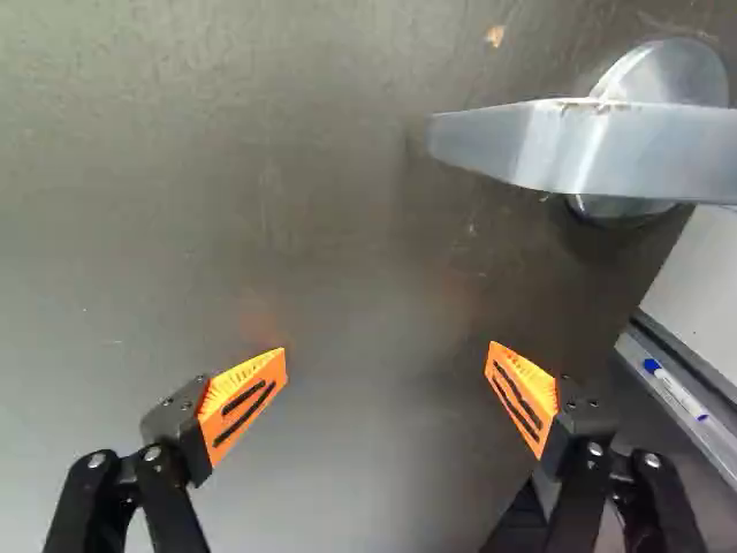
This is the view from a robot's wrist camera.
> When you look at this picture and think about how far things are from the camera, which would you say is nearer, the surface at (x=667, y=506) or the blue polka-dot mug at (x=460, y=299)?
This photo doesn't show any blue polka-dot mug.
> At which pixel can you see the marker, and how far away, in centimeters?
(x=676, y=388), 45 cm
